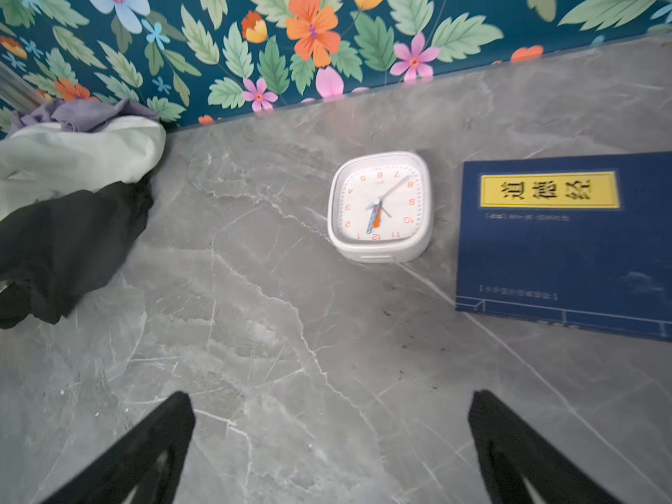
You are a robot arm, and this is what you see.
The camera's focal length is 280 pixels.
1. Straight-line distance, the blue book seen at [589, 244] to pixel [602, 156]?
0.074 m.
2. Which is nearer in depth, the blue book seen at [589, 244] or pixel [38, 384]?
The blue book seen at [589, 244].
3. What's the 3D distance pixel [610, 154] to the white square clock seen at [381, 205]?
0.179 m.
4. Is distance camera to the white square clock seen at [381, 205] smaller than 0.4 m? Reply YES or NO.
YES.
